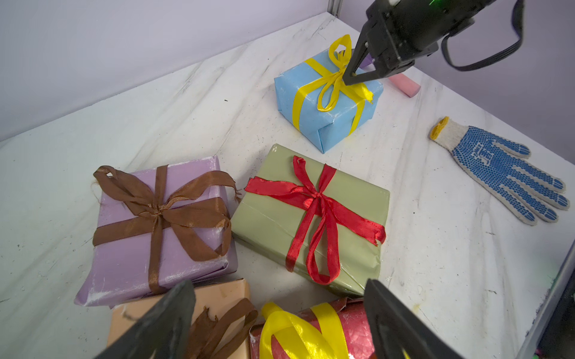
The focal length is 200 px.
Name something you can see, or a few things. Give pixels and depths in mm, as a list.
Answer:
- lilac paper-wrapped box (124, 264): 201 mm
- yellow bow (289, 332): 176 mm
- dark red box (349, 334): 180 mm
- red bow (320, 202): 249 mm
- peach-orange box (223, 295): 202 mm
- olive green box (271, 217): 242 mm

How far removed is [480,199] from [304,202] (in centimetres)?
31.0

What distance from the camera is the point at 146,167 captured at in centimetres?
34.5

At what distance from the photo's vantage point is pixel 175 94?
0.431 meters

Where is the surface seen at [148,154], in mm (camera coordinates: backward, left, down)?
(-358, 238, -37)

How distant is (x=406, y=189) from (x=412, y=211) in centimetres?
3.8

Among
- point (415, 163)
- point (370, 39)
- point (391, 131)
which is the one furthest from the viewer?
point (391, 131)

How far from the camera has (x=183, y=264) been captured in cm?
20.2

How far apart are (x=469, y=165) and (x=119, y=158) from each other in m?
0.615

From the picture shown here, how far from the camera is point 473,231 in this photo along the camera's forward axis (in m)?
0.307

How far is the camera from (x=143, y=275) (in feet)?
0.647

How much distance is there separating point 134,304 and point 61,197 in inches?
9.86

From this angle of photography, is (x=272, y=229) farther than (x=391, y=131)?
No

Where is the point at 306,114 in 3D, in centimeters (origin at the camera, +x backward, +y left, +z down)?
(-33.9, -4.0, -9.8)

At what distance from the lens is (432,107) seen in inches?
17.21

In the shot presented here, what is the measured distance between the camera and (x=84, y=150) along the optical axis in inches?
14.12

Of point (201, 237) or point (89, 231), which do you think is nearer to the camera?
point (201, 237)

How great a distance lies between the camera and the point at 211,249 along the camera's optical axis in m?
0.204
